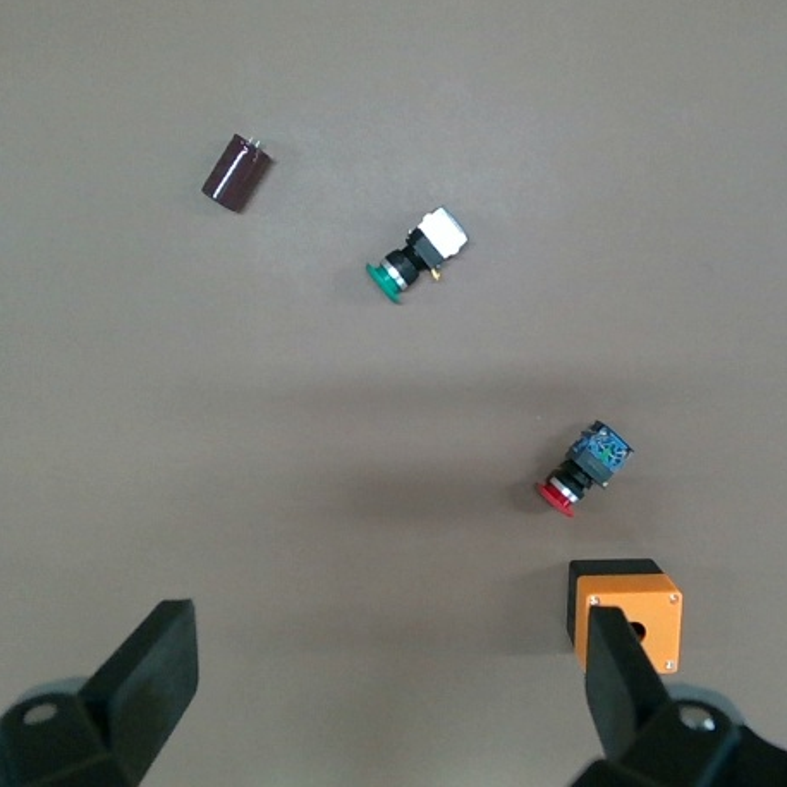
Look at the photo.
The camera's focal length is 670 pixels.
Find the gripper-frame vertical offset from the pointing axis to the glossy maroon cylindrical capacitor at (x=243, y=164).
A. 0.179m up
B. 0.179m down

A

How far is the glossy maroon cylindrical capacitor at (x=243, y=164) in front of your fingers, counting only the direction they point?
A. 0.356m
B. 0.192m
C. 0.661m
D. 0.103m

A

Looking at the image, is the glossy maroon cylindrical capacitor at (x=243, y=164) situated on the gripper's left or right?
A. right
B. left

B

